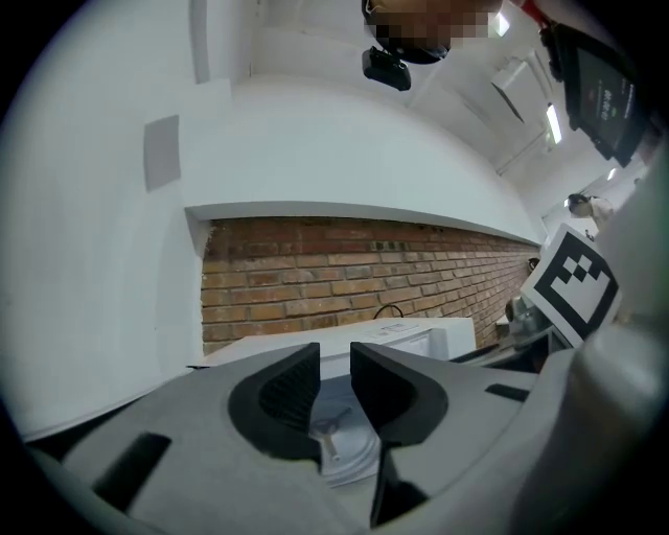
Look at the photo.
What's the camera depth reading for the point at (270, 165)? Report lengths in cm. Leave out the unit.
47.5
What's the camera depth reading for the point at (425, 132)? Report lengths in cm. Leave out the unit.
89.9
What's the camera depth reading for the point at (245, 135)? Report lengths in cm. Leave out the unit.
48.2
